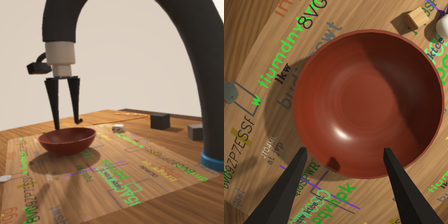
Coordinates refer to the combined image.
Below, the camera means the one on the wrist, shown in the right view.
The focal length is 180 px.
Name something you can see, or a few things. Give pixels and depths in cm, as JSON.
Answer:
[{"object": "block", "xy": [416, 18], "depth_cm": 16.6}, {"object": "bulb", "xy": [447, 24], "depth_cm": 15.9}, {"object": "bowl", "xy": [368, 102], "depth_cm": 21.0}, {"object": "key", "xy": [228, 89], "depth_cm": 21.5}]

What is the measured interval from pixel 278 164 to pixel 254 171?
0.048m

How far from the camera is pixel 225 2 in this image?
186mm

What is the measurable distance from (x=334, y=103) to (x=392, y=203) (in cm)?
18.6

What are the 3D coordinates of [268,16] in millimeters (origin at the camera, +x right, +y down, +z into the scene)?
(-83, -117, 191)

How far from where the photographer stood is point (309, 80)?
17.9 cm

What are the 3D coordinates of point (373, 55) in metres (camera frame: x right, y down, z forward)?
(0.040, -0.060, 0.185)

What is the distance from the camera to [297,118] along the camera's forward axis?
0.574ft

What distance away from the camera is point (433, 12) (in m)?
0.179

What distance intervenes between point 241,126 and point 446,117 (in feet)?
0.930

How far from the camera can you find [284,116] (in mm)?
223

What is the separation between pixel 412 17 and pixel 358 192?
24.3 centimetres

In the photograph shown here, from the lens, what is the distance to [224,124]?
9.14 inches

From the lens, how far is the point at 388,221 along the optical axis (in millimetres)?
266

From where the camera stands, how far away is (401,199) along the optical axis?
8.9 cm
